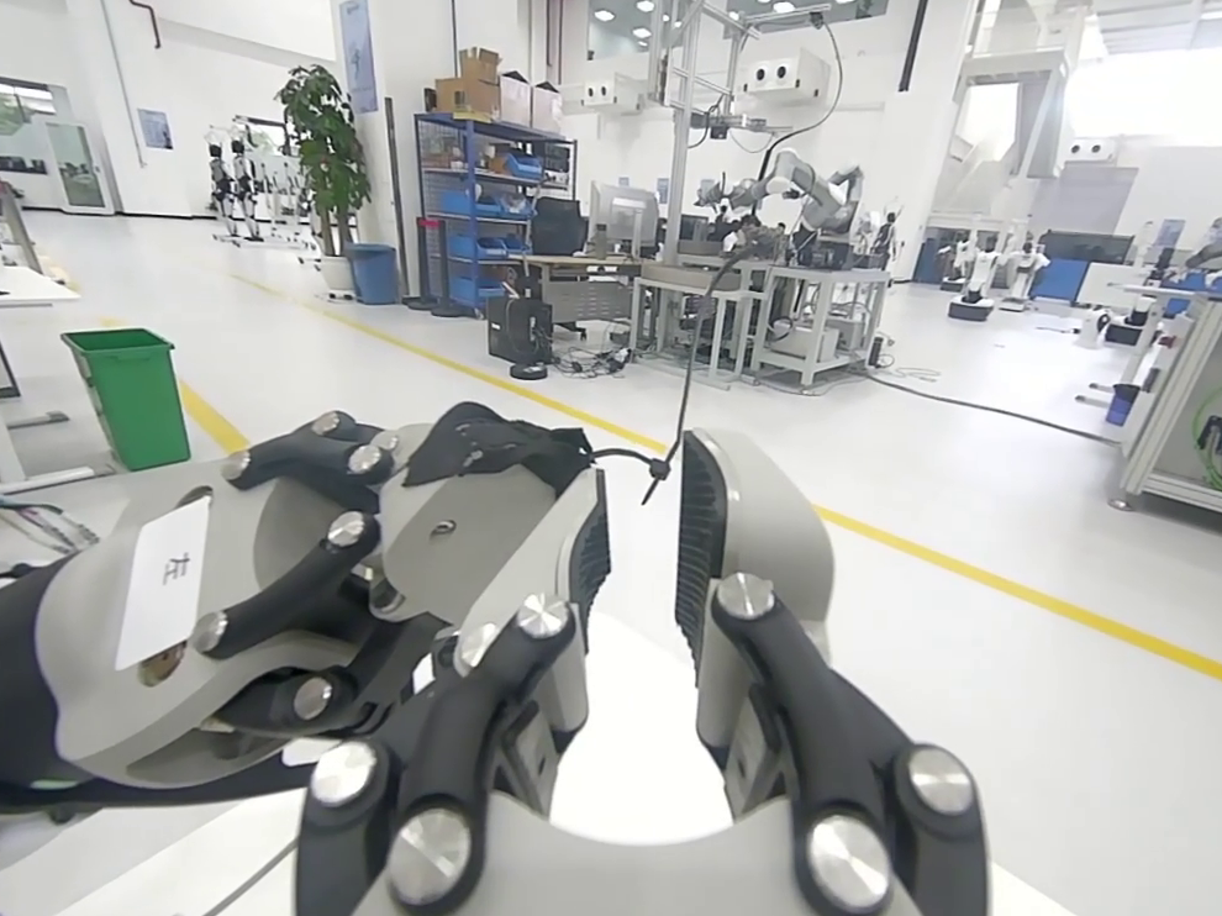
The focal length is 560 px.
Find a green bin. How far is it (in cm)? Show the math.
Pixel: (126, 390)
Edges: (115, 328), (138, 470)
Span in the image = √((138 − 115)² + (470 − 328)²) = 144 px
Real span ≈ 51.0 cm
Depth = focal length × real span ÷ span in the image = 560 × 51.0 ÷ 144 = 198.3 cm
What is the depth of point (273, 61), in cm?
624.6
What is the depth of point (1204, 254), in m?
3.476
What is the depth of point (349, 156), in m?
4.859
